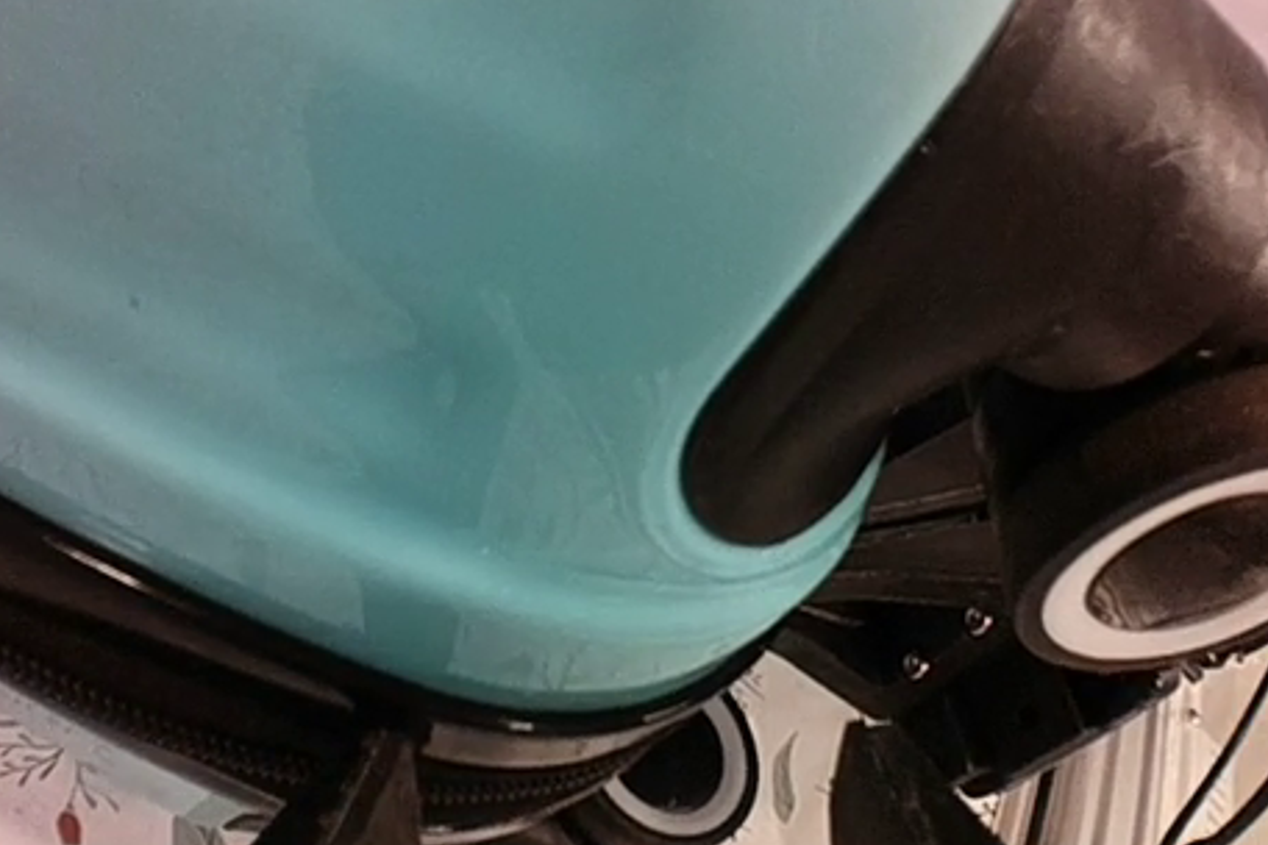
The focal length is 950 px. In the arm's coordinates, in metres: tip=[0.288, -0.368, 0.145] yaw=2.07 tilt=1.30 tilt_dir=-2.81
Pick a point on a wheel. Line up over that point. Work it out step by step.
Wheel: at (1172, 526)
Going straight down, the gripper lands at: (571, 794)
Gap right in the picture ~ 0.051 m
Gap up in the picture ~ 0.021 m
Picture right, in the arm's axes = (cos(yaw), sin(yaw)) = (cos(2.07), sin(2.07)) = (-0.479, 0.878)
Picture up, in the arm's axes = (-sin(yaw), cos(yaw)) = (-0.878, -0.479)
Move = gap right * picture right + gap up * picture up = 0.051 * (-0.479, 0.878) + 0.021 * (-0.878, -0.479) = (-0.043, 0.035) m
New position = tip + move = (0.288, -0.368) + (-0.043, 0.035) = (0.245, -0.333) m
Distance to move = sqrt((-0.043)**2 + 0.035**2) = 0.055 m
Lined up to begin with (within 0.02 m)? 0.055 >= 0.02, so no
